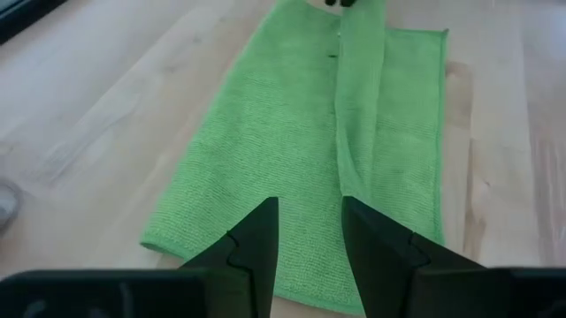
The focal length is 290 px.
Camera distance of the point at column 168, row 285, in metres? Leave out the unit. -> 0.035
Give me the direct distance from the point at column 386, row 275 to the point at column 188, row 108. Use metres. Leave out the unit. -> 0.239
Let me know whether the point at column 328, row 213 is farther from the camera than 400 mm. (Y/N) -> N.
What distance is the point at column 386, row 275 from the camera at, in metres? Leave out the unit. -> 0.070
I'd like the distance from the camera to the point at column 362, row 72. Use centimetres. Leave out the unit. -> 27.8
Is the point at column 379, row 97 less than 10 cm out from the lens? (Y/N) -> N.
